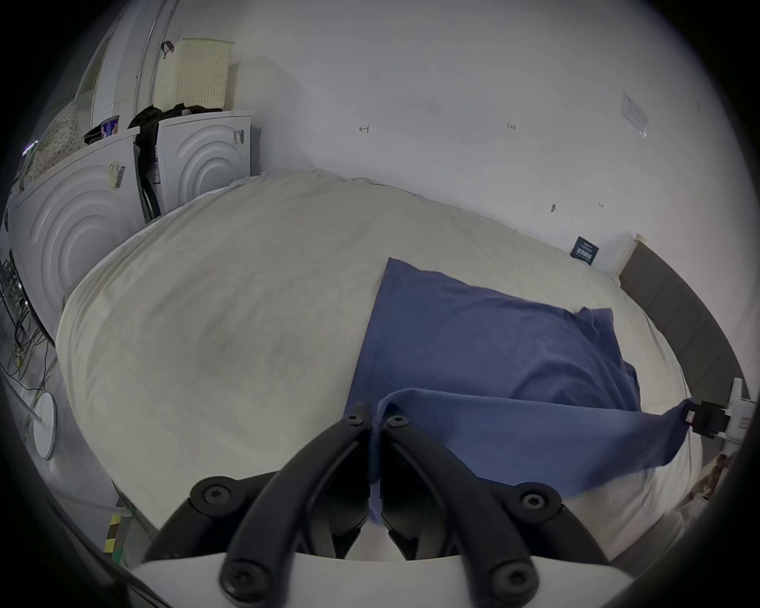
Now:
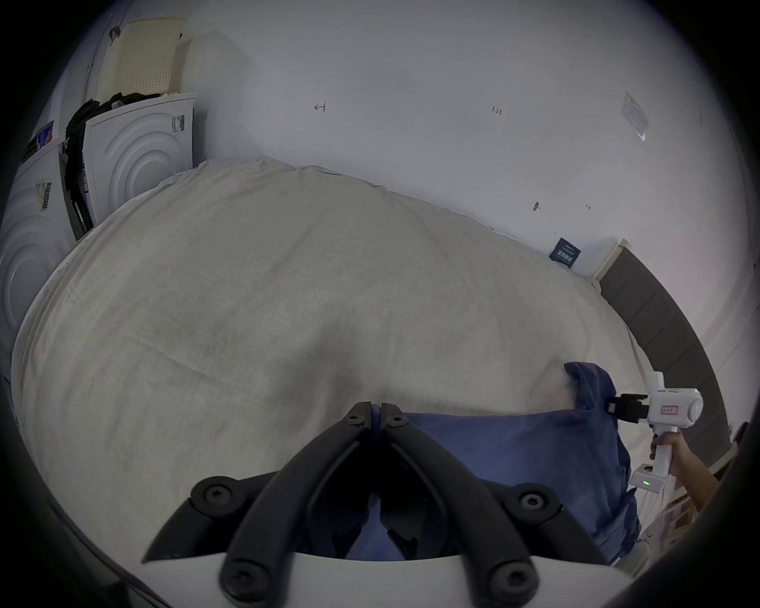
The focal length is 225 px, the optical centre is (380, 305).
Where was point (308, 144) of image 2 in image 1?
[354, 159]
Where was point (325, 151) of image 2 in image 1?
[368, 165]
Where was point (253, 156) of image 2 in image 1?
[307, 169]
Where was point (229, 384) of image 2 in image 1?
[300, 304]
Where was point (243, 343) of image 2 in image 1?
[313, 281]
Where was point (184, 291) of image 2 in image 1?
[263, 252]
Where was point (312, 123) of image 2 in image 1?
[357, 142]
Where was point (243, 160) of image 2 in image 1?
[298, 172]
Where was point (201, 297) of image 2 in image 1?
[278, 255]
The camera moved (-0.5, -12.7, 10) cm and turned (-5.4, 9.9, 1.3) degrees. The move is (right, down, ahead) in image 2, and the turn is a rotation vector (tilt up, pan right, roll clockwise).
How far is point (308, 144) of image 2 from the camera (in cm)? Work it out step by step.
In image 1: (354, 159)
Lens distortion: too large to triangulate
Depth by eye ≈ 69.0 cm
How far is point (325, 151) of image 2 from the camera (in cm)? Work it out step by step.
In image 1: (368, 165)
Lens distortion: too large to triangulate
Depth by eye ≈ 72.0 cm
